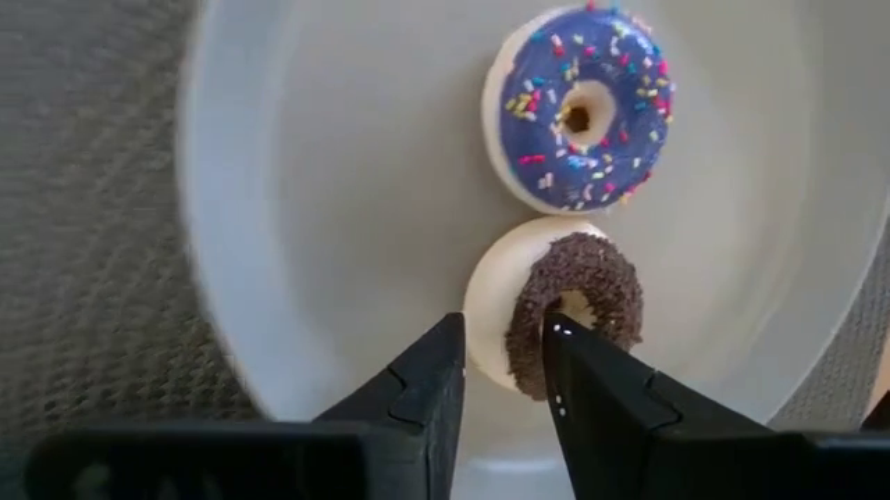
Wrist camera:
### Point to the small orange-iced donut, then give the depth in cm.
There isn't a small orange-iced donut in this view.

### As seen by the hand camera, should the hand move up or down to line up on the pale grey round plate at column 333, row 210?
I'd say up.

